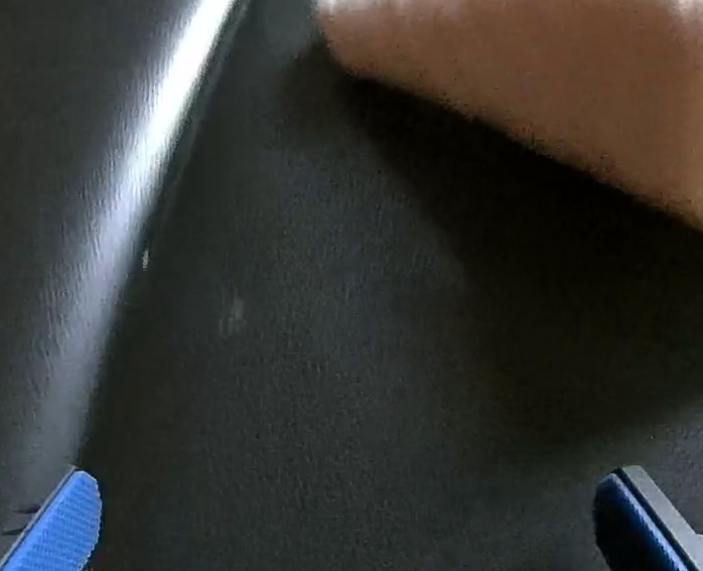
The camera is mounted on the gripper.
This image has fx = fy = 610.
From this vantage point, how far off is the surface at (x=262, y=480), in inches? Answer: 4.9 inches.
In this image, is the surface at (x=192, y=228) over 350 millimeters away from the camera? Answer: Nope.
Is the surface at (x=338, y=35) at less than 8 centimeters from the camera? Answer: Nope.
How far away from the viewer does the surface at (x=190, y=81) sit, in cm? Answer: 18.4 centimeters.
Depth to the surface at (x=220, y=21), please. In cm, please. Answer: 20.1 centimeters.
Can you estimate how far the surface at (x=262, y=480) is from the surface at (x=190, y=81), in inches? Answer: 5.0 inches.
